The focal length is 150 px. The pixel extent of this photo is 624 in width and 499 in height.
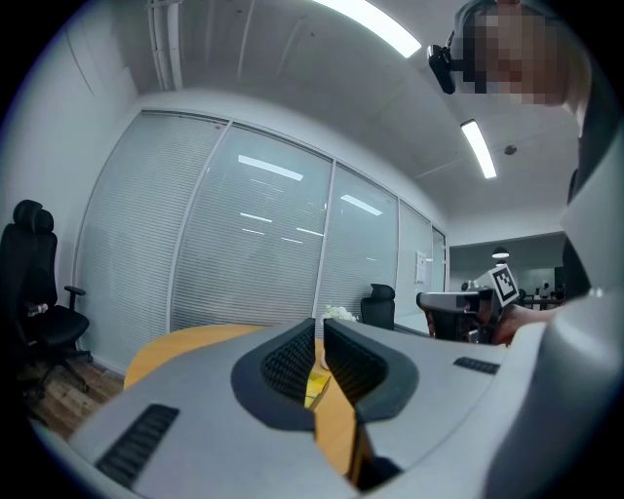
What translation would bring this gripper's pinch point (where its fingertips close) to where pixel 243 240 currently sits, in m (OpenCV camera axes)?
(-0.513, -0.116, 0.896)

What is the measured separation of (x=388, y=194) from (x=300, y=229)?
1366mm

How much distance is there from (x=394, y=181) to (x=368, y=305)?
176.3 centimetres

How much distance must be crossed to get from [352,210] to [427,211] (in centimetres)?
190.7

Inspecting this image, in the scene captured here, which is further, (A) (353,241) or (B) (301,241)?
(A) (353,241)

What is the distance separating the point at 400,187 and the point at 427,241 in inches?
41.68

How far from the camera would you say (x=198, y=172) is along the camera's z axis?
87.3cm

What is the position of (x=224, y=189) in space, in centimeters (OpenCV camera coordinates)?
(-66.3, -44.7, 96.6)

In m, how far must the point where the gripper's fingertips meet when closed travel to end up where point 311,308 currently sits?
1.156

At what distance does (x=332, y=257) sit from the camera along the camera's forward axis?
129.6 cm

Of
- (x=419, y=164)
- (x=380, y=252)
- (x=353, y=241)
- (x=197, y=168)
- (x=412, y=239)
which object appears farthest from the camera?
(x=419, y=164)

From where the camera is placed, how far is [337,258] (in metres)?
1.318

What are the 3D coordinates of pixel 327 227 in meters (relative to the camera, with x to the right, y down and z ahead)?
(0.124, -0.191, 1.298)

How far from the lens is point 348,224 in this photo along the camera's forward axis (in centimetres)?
141.1

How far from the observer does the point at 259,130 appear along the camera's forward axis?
42.88 inches

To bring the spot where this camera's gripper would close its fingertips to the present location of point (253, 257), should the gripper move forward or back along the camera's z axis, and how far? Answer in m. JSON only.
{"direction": "forward", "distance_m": 0.919}

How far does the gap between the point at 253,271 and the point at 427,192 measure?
3283 mm

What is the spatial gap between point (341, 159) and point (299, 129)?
55.1 cm

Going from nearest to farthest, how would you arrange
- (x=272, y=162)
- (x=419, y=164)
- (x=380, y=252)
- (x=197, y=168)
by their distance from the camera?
1. (x=197, y=168)
2. (x=272, y=162)
3. (x=380, y=252)
4. (x=419, y=164)

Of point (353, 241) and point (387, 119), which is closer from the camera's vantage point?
point (353, 241)

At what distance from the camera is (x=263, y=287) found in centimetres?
103.8

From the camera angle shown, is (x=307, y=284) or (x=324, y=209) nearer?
(x=307, y=284)

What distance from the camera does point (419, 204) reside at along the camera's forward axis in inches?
85.18

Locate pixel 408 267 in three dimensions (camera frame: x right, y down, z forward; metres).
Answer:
(1.297, 0.255, 1.806)

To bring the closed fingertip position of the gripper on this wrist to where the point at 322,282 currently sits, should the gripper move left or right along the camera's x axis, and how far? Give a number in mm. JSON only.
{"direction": "right", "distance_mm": 69}

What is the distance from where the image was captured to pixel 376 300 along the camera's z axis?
4.340 feet

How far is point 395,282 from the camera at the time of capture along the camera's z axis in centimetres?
165.3
